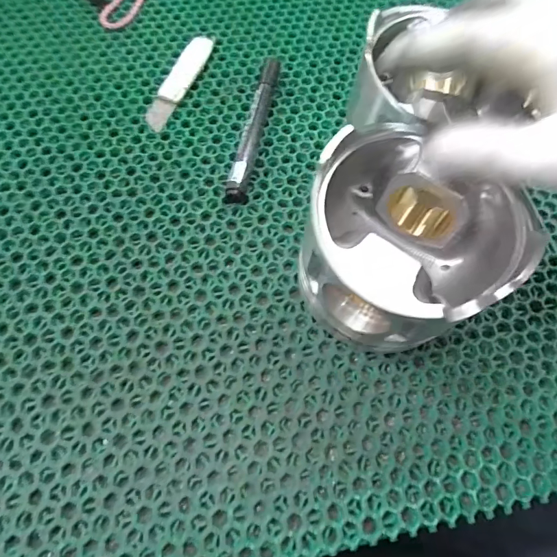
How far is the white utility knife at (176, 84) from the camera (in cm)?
34.5
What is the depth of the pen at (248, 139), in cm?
32.5
